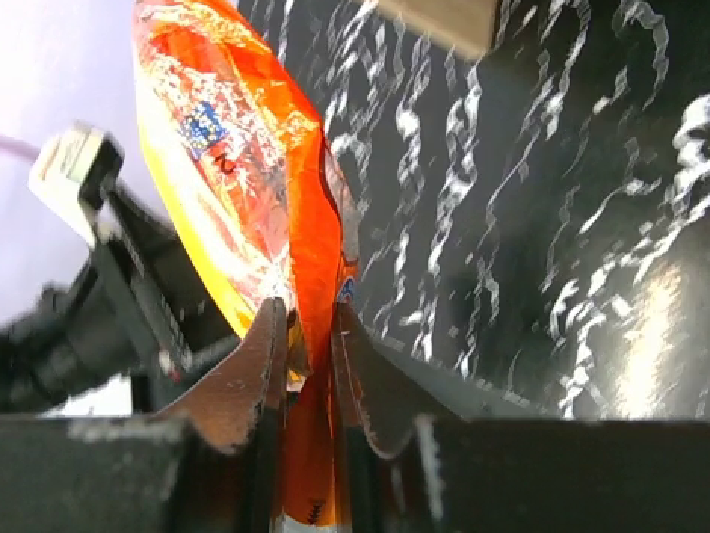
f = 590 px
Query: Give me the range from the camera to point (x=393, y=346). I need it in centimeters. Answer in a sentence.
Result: From where the picture was taken, point (x=393, y=346) is about 47.6 cm away.
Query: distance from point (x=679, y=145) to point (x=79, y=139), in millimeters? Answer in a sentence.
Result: Going straight from point (x=679, y=145) to point (x=79, y=139) covers 339 mm.
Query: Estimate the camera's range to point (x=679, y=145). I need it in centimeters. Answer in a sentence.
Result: The range from the camera to point (x=679, y=145) is 34.0 cm.
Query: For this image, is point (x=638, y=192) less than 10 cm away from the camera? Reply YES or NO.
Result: NO
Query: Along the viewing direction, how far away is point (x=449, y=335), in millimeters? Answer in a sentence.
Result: From the viewpoint of this photo, point (x=449, y=335) is 440 mm away.
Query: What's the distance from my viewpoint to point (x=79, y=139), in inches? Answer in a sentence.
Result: From where the picture was taken, point (x=79, y=139) is about 12.7 in away.
